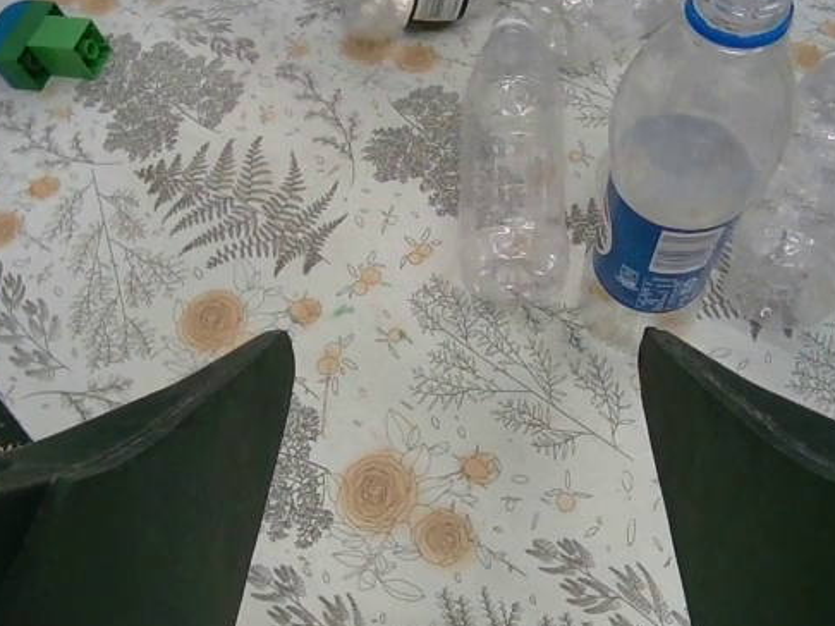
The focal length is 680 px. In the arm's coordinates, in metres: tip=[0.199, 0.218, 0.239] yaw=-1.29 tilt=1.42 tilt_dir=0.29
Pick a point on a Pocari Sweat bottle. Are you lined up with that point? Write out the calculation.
Pocari Sweat bottle: at (701, 110)
Where the gripper would land, going straight down: (499, 529)
Offset right in the picture ~ 0.072 m
Offset up in the picture ~ 0.090 m
Picture right, in the arm's axes = (cos(yaw), sin(yaw)) = (cos(-1.29), sin(-1.29)) = (0.277, -0.961)
Picture up, in the arm's axes = (-sin(yaw), cos(yaw)) = (0.961, 0.277)
Move = offset right * picture right + offset up * picture up = 0.072 * (0.277, -0.961) + 0.090 * (0.961, 0.277) = (0.106, -0.044) m
Goal = tip + move = (0.199, 0.218) + (0.106, -0.044) = (0.305, 0.174) m
Length of the move = sqrt(0.106**2 + (-0.044)**2) = 0.115 m
Lined up (within 0.02 m)? 0.115 >= 0.02, so no
